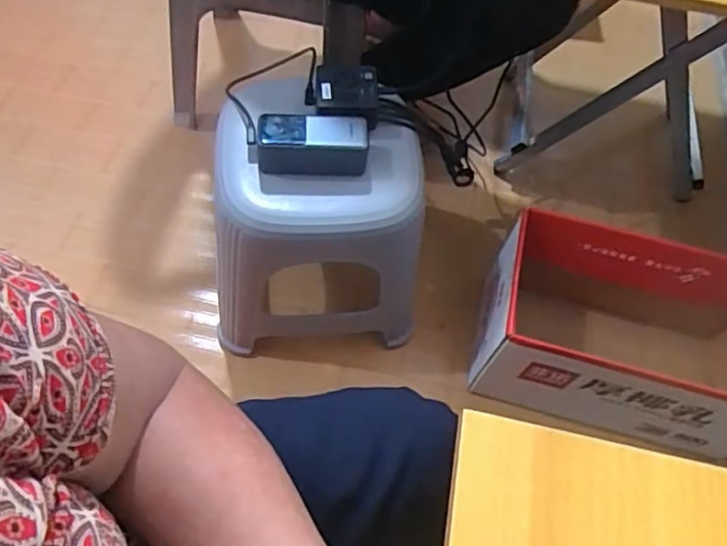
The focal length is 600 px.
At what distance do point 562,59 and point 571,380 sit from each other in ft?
2.462

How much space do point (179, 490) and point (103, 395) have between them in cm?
6.2

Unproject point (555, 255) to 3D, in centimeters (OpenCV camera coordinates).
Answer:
(27.2, -2.5, 87.1)

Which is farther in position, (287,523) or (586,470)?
(586,470)

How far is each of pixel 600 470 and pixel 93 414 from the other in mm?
289

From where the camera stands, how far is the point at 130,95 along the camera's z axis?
1133 millimetres

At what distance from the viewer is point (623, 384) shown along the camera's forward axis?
762mm

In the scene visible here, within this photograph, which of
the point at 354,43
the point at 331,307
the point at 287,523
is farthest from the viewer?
the point at 354,43

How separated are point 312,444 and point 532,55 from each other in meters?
0.991

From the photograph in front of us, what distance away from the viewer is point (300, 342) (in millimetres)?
863

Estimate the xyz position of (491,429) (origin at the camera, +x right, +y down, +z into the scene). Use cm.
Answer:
(7.8, 9.6, 37.6)

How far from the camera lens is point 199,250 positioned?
3.185 feet

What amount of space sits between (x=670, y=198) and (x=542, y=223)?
449 millimetres

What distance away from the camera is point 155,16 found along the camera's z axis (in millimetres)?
1154

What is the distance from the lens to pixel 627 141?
1.225 m

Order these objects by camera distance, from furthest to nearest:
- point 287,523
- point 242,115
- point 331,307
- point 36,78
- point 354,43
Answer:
point 36,78 > point 354,43 > point 331,307 > point 242,115 > point 287,523

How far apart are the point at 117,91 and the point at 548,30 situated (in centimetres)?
79.2

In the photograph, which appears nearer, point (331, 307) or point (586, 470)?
point (586, 470)

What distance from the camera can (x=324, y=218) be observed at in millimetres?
688

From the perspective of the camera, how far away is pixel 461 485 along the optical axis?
1.183 ft

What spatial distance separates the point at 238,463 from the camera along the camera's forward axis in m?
0.299

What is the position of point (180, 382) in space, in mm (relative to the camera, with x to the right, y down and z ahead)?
(-100, 60, 327)

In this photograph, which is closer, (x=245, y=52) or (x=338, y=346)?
(x=338, y=346)
